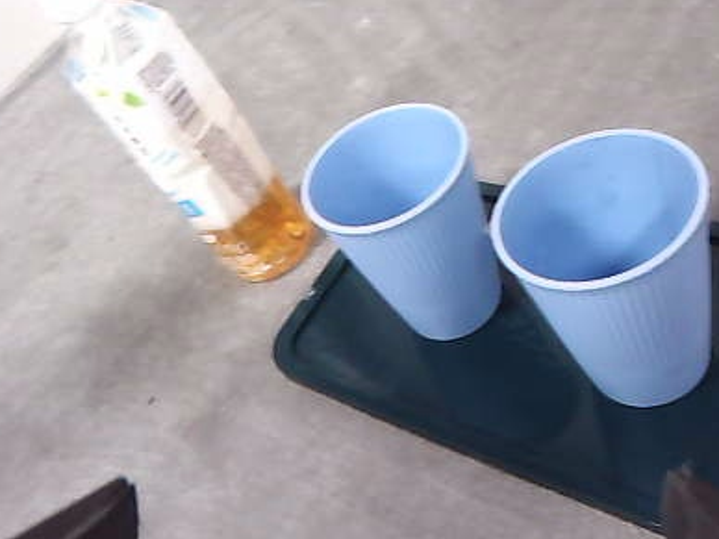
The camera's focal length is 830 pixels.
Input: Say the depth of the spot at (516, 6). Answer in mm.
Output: 619 mm from the camera.
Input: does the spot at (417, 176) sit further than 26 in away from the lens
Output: No.
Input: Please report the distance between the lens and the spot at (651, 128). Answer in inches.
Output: Close to 19.1 in.
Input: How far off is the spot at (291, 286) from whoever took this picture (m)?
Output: Estimated at 0.533 m.
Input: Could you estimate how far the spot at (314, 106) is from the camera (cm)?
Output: Roughly 64.9 cm.
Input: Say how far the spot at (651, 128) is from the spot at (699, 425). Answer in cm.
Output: About 20.0 cm, straight-line.
